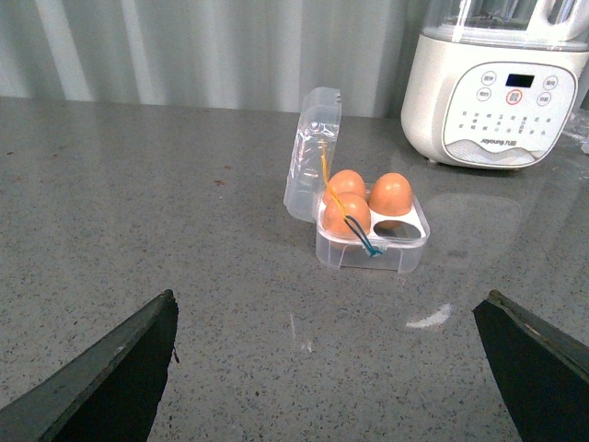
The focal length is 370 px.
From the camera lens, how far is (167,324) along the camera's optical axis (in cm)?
9.3

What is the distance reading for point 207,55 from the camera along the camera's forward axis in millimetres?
690

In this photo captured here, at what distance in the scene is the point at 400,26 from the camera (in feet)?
2.132

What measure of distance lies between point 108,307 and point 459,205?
1.276 ft

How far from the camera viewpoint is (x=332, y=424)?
20.9cm

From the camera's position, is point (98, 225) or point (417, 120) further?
point (417, 120)

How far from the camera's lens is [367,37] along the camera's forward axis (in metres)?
0.665

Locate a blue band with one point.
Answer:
(363, 239)

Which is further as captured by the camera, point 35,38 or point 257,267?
point 35,38

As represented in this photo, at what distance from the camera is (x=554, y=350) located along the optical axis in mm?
75

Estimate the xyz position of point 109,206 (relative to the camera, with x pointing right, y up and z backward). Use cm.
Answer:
(-20.0, 2.2, -39.7)

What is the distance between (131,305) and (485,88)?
17.86 inches

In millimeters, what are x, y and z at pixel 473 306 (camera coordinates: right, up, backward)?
(146, -64, -296)

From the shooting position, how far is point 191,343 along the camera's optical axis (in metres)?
0.252

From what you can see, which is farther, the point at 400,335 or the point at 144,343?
the point at 400,335

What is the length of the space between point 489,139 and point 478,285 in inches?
9.73

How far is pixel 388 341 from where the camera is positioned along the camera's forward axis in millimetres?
262

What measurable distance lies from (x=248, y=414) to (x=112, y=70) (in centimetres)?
72.2
